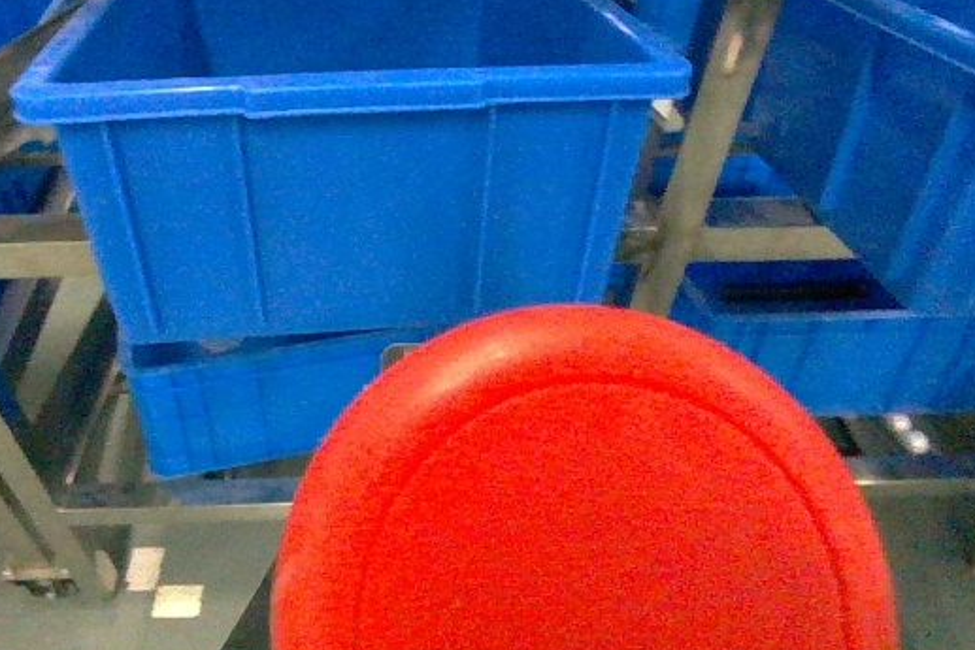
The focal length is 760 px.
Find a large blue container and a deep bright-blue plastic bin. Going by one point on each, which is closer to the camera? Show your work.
Large blue container: pixel (327, 130), depth ≈ 39.8 cm
Deep bright-blue plastic bin: pixel (251, 402), depth ≈ 89.3 cm
Compare the depths: 39.8 < 89.3
Closer: large blue container
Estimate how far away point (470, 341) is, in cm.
7.1
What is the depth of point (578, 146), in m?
0.424
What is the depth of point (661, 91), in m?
0.399
